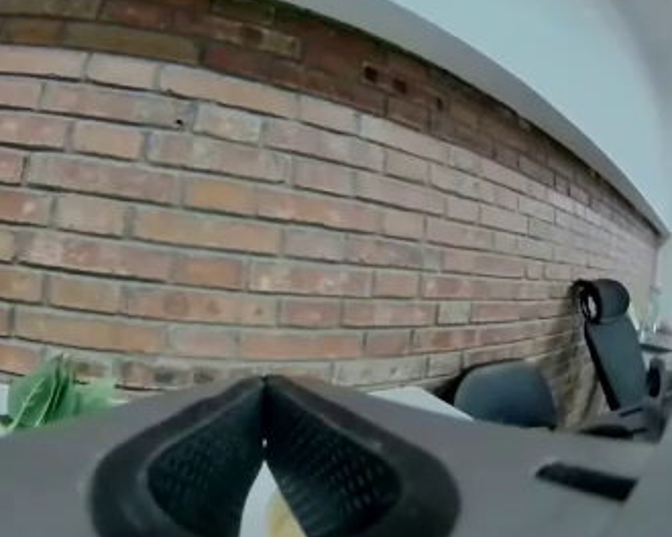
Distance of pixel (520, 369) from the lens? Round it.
Roughly 0.77 meters.
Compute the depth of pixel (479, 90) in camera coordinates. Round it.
Roughly 0.70 meters.
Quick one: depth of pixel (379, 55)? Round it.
Roughly 0.54 meters.
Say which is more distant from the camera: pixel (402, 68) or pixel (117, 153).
Pixel (402, 68).
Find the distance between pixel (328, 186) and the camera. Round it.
Roughly 0.51 meters.
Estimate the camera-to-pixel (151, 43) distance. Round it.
Roughly 0.34 meters.
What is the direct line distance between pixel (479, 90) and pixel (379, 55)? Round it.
Roughly 0.31 meters.
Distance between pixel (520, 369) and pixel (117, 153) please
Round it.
Roughly 0.99 meters.
